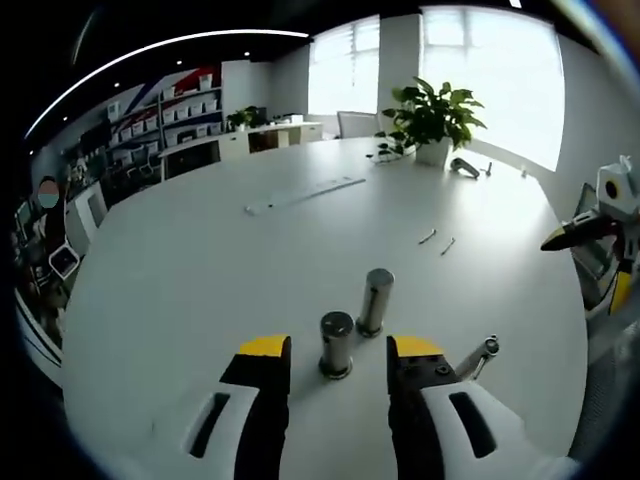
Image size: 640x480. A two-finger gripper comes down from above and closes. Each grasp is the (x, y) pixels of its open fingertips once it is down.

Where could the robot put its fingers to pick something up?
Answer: [[349, 298], [399, 310]]

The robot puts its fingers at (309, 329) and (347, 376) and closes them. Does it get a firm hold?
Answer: Yes

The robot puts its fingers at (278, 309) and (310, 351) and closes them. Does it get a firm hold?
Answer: No

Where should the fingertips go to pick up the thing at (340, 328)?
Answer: [[306, 346], [367, 349]]

